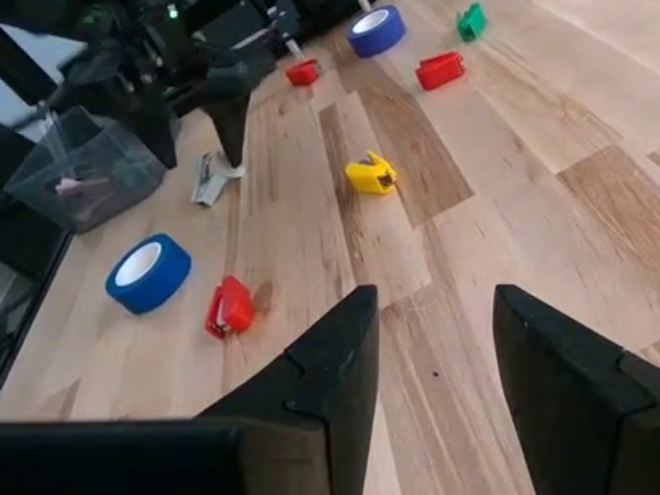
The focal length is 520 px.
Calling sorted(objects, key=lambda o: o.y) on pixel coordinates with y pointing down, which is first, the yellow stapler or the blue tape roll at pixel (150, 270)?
the yellow stapler

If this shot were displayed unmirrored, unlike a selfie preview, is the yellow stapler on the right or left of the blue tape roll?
right

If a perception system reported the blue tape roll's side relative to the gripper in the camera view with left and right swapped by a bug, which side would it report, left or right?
right

